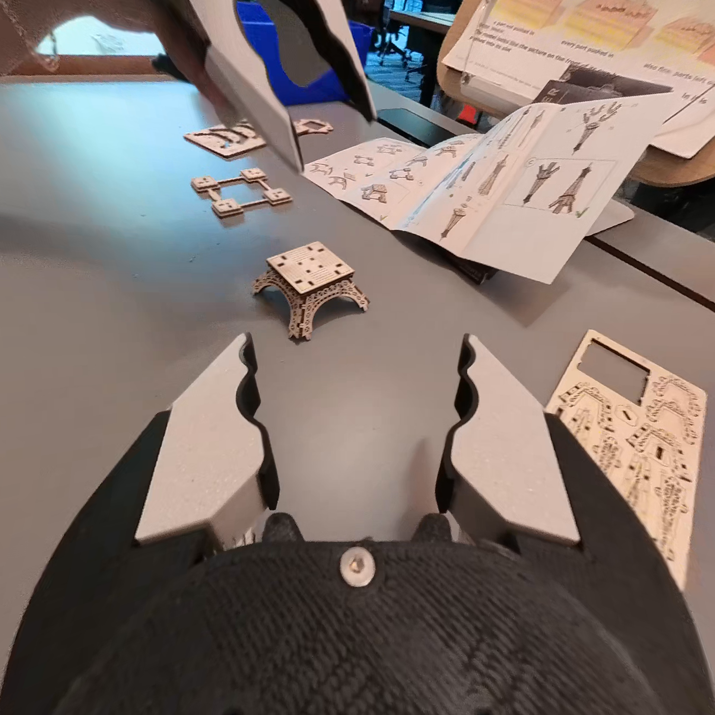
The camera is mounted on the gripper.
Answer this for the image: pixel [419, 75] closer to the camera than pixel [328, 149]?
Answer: No
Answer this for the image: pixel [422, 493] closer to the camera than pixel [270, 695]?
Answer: No
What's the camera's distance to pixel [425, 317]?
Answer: Approx. 254 millimeters
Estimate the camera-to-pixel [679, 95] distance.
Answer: Approx. 250 millimeters
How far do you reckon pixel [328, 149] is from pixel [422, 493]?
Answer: Approx. 488 millimeters
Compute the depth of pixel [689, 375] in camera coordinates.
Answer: Approx. 245 millimeters
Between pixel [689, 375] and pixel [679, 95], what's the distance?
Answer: Approx. 234 millimeters
